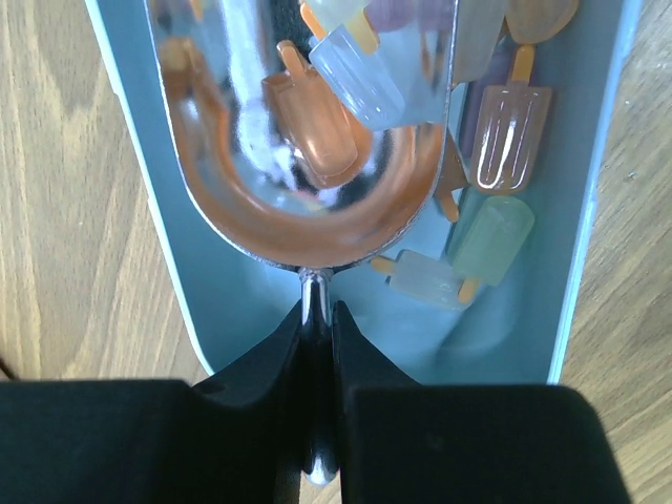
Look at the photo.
The camera depth at point 61,63 is 0.140 m.
In this image, the depth of point 26,188 is roughly 0.172 m.
Point 387,51 is at a depth of 0.103 m.
The segment joining point 61,63 and point 26,188 has a length of 0.061 m.
Along the camera's viewing axis, point 149,249 is 0.171 m out.
The distance from the camera to point 426,75 is 0.103 m.
Between point 436,373 and point 369,237, the nearer to the camera turns out to be point 369,237.
